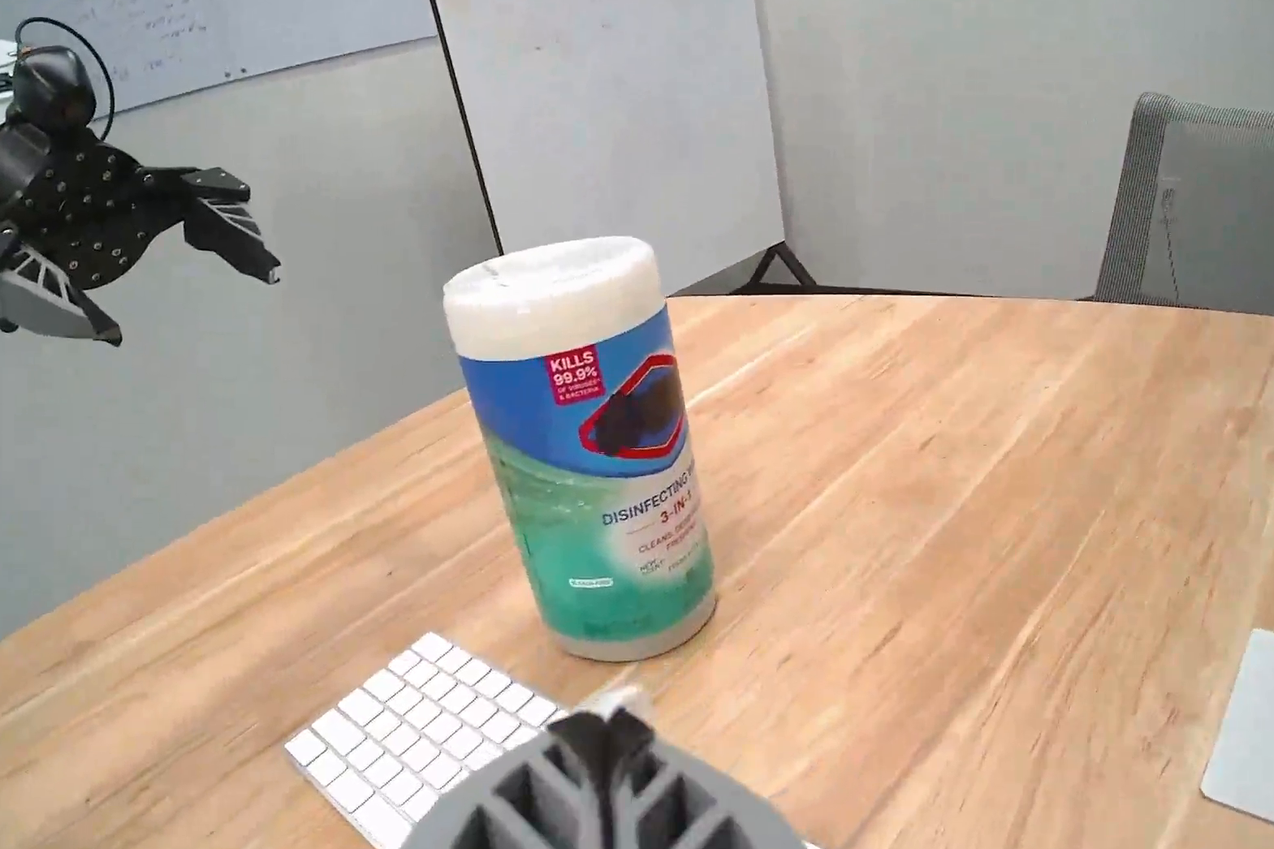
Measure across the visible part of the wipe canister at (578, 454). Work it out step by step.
True size ≈ 10.0 cm
Endpoints: (495, 473), (687, 430)
Size in the image = √((687 - 495)² + (473 - 430)²) = 197 px
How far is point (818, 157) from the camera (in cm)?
267.1
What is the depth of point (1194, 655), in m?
0.35
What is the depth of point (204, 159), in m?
1.71
